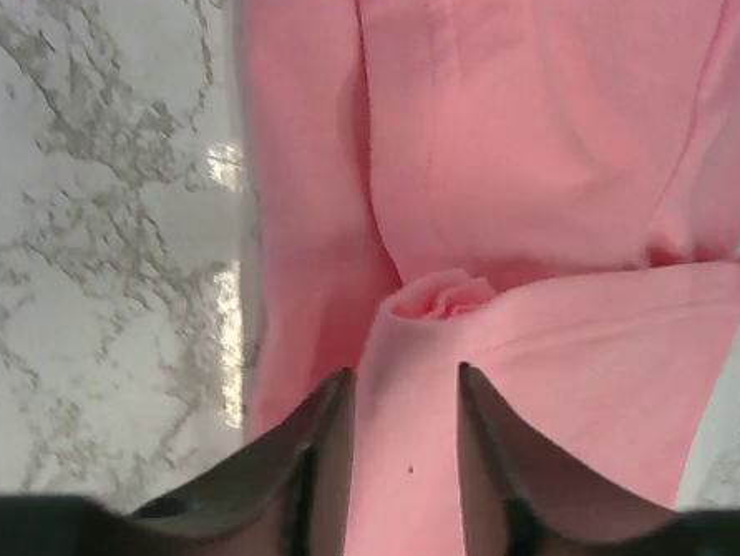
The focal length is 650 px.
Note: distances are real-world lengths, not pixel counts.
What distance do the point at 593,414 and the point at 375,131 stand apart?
15.0 centimetres

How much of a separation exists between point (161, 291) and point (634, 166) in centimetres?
16.1

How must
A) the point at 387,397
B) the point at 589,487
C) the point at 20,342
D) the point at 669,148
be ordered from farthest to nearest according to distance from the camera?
the point at 669,148
the point at 387,397
the point at 20,342
the point at 589,487

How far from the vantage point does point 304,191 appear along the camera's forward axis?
0.180 metres

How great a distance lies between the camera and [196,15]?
0.155 metres

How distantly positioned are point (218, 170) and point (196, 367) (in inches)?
2.20

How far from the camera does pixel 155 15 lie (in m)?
0.151

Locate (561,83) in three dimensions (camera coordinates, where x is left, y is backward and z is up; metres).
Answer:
(-0.060, -0.201, 0.060)

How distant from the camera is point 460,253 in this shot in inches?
7.98

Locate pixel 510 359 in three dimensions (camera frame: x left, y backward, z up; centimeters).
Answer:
(-4.6, -21.2, -2.7)

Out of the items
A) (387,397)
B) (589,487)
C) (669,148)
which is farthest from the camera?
(669,148)

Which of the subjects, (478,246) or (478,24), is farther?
(478,246)

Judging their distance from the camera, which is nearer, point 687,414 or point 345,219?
point 345,219

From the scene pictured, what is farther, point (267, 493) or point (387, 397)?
point (387, 397)

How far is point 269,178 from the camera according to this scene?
176 millimetres

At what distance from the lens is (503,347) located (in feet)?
0.677

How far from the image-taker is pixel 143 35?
0.151 metres

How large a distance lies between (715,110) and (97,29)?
8.13 inches

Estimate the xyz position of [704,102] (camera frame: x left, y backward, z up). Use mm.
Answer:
(-121, -229, 64)

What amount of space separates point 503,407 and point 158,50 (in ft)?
0.367

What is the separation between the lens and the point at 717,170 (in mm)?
252

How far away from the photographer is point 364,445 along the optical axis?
0.621ft

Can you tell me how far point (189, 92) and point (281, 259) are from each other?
50 mm
